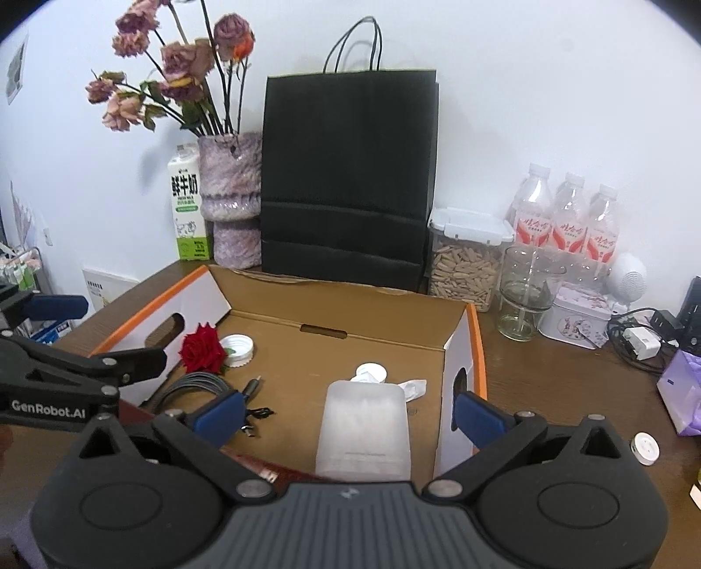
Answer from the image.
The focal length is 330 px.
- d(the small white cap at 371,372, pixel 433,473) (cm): 12.4
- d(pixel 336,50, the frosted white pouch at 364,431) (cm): 56.0
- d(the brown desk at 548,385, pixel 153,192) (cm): 90.9
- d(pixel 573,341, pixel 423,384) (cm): 27.2
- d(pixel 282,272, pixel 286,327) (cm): 14.6
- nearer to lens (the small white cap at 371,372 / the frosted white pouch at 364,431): frosted white pouch
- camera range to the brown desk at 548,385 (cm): 32.5
